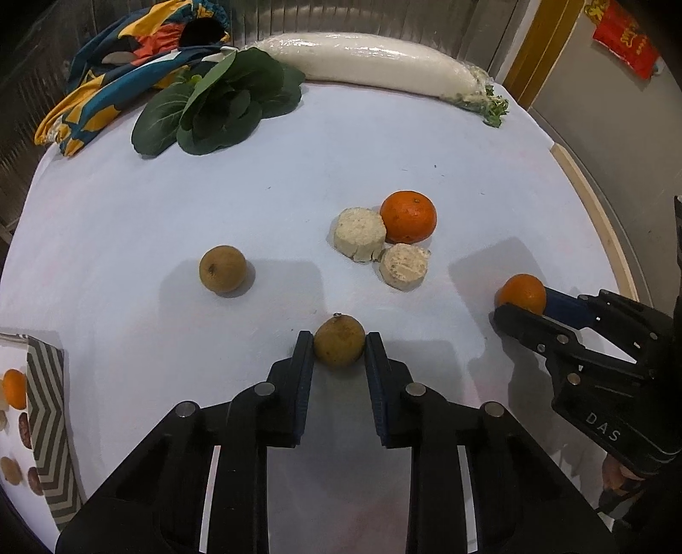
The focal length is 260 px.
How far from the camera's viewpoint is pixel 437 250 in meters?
0.16

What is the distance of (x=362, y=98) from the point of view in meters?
0.23

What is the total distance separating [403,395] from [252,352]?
3.10 inches

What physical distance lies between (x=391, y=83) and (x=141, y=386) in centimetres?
36.0

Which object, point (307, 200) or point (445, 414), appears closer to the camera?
point (445, 414)

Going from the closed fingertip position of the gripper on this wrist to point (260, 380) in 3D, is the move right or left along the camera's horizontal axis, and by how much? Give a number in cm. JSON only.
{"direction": "left", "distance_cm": 3.7}

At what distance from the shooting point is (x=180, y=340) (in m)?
0.12

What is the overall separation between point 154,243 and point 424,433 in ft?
0.58

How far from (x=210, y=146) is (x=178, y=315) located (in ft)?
0.45

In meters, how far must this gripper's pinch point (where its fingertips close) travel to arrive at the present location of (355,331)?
0.02

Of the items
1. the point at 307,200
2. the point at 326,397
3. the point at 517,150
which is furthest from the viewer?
the point at 517,150

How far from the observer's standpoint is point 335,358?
11.1 centimetres

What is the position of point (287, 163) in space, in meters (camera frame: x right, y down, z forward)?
(-0.037, -0.084, 0.178)

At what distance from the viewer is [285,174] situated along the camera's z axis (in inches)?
6.82

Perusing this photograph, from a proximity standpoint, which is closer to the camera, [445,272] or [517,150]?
[445,272]

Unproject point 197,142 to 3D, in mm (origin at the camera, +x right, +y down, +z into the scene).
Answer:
(-116, -112, 174)

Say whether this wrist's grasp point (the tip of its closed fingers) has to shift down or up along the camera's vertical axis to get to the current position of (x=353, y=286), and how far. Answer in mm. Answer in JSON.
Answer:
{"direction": "up", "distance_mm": 31}

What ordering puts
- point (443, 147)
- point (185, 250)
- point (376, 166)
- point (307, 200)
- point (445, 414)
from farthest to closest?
1. point (443, 147)
2. point (376, 166)
3. point (307, 200)
4. point (185, 250)
5. point (445, 414)

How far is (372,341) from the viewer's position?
0.11 metres

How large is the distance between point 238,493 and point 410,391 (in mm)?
59

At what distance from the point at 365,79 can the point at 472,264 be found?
0.777 feet

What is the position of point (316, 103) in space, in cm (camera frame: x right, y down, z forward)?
(-2.1, -17.4, 22.0)

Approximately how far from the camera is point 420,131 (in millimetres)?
220

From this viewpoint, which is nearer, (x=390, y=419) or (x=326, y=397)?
(x=390, y=419)

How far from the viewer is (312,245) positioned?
0.15 metres

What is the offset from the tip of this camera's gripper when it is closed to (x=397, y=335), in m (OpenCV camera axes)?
(0.032, -0.004, 0.006)

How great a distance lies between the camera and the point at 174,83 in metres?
0.16
